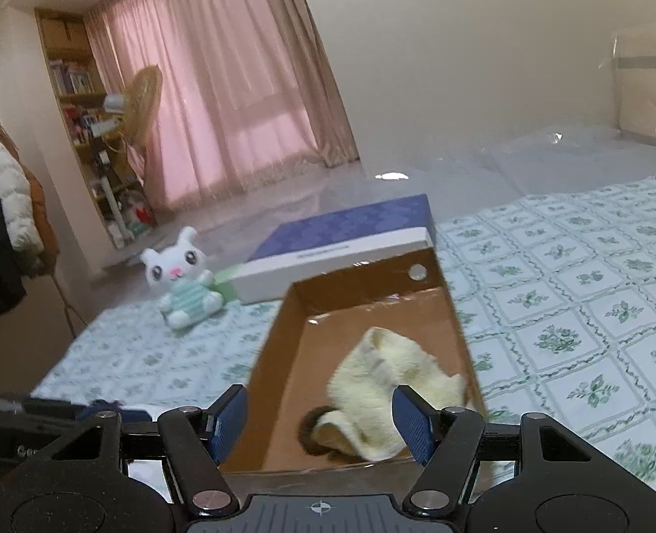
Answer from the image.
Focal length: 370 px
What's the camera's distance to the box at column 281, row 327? 46.7 cm.
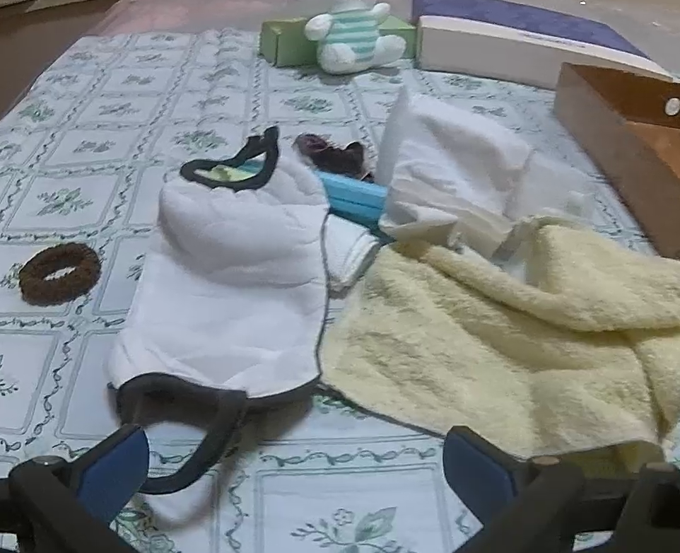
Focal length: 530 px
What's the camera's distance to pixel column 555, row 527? 7.3 cm.
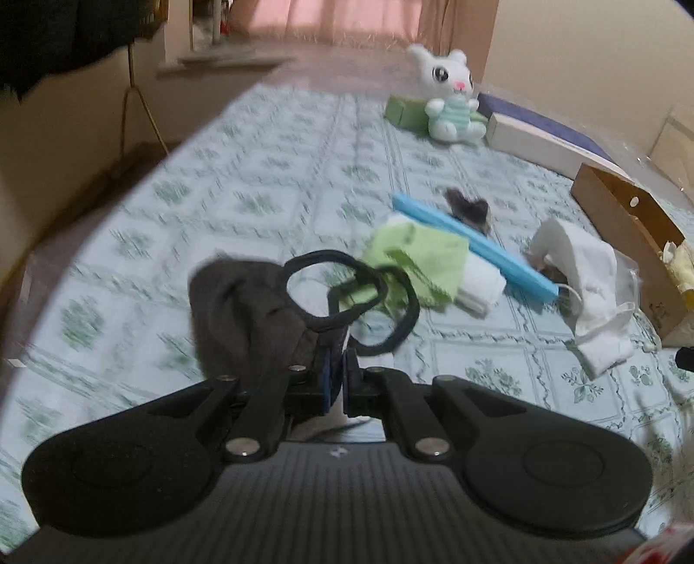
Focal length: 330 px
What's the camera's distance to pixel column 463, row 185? 39.7 cm.
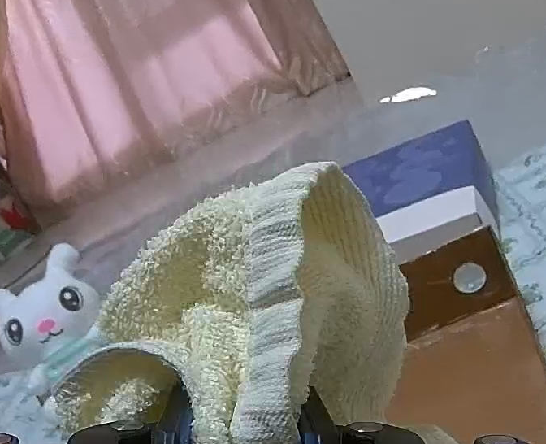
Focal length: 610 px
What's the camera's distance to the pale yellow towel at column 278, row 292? 12.8 cm.
